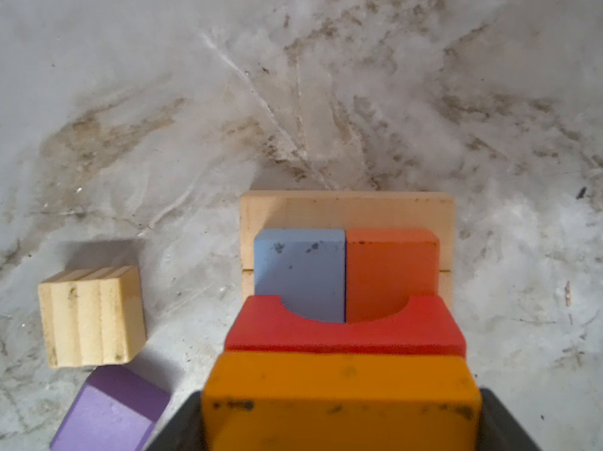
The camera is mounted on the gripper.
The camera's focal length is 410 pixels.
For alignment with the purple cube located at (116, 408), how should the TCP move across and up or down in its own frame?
left 8.0 centimeters, down 4.9 centimeters
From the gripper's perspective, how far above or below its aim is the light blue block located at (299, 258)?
up 0.8 centimeters
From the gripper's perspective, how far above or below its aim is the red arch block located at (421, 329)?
up 0.6 centimeters
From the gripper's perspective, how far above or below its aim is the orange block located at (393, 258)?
up 0.9 centimeters
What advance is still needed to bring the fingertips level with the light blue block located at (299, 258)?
~4.3 centimeters
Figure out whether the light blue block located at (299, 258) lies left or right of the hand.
left
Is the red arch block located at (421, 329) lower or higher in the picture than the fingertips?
higher
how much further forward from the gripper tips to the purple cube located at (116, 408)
~3.7 centimeters
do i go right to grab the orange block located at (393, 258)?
yes
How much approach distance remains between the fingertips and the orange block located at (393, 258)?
~4.2 centimeters
